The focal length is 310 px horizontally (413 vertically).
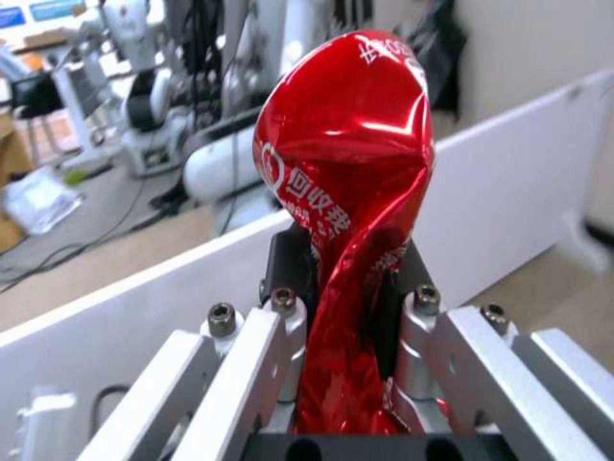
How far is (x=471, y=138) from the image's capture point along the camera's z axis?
2.348 feet

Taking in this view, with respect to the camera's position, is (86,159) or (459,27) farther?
(86,159)

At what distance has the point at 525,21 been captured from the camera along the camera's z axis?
1.044 metres

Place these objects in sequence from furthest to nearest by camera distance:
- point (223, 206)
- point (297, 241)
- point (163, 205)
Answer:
1. point (163, 205)
2. point (223, 206)
3. point (297, 241)

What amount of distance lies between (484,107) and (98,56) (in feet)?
8.276

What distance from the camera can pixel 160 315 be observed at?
54.1 centimetres

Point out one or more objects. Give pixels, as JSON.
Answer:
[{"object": "crushed red can", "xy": [348, 166]}]

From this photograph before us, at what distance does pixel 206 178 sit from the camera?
105.0cm

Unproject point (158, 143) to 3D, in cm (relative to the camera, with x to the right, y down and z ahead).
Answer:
(-108.2, -46.8, 225.7)

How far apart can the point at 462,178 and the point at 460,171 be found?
0.051 feet

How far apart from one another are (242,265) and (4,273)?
70.00 inches

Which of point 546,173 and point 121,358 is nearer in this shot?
point 121,358

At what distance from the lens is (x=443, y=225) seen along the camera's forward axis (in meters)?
0.769

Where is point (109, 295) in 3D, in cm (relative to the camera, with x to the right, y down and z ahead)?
(-31.6, 7.9, 49.4)

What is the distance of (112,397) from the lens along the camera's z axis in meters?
0.543

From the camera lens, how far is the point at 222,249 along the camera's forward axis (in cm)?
55.0

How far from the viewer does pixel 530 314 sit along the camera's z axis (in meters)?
0.884

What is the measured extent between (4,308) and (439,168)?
184.3 centimetres
